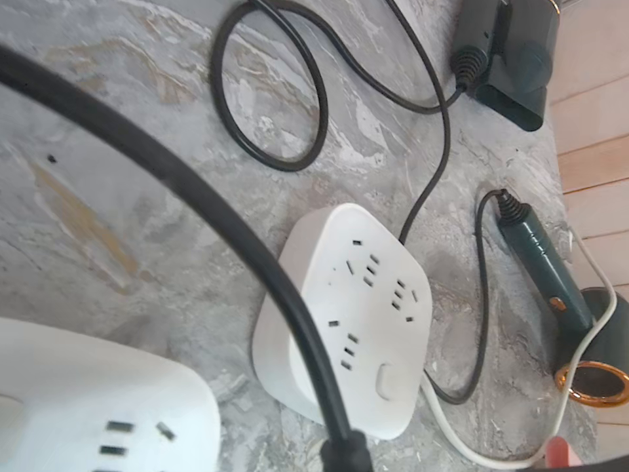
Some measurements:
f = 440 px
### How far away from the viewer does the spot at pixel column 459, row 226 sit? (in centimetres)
Approximately 35.3 centimetres.

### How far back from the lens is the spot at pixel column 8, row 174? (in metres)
Approximately 0.154 metres.

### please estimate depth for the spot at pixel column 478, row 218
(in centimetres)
Approximately 37.2 centimetres.

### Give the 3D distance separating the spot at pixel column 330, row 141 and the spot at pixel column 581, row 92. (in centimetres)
Approximately 51.8 centimetres.

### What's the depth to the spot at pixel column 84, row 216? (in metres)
Approximately 0.166 metres.

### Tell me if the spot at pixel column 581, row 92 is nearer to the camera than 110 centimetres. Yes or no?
Yes.

